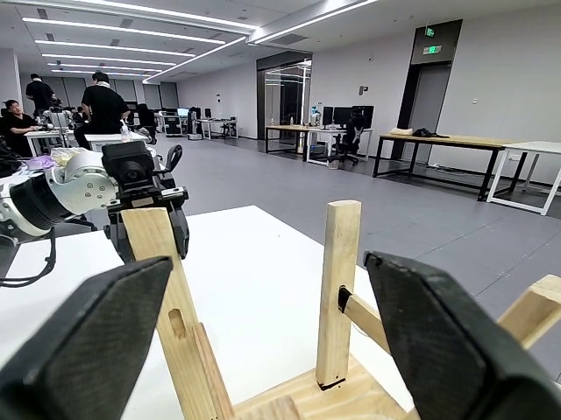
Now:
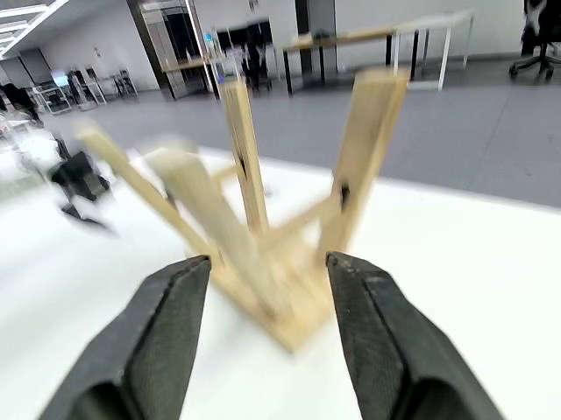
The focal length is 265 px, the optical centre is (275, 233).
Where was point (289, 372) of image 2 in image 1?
out of view
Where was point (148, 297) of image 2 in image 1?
on the gripper
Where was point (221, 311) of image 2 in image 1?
out of view
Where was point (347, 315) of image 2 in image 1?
on the gripper
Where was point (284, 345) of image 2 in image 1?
out of view
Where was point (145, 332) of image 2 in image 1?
on the gripper
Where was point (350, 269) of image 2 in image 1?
on the gripper
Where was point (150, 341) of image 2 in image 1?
on the gripper
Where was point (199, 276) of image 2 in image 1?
on the gripper
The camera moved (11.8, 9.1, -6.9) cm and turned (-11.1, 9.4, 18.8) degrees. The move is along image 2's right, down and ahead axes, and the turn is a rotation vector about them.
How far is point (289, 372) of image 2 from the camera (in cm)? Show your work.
In image 1: out of view, so can't triangulate
Estimated depth ≈ 24.3 cm
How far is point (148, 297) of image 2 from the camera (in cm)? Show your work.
In image 1: it moves with the camera, so can't triangulate
Estimated depth ≈ 6.8 cm
